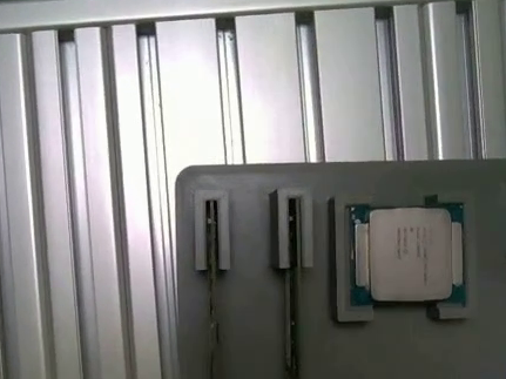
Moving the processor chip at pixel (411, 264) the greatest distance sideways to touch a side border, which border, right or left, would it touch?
left
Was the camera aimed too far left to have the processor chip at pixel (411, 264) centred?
yes
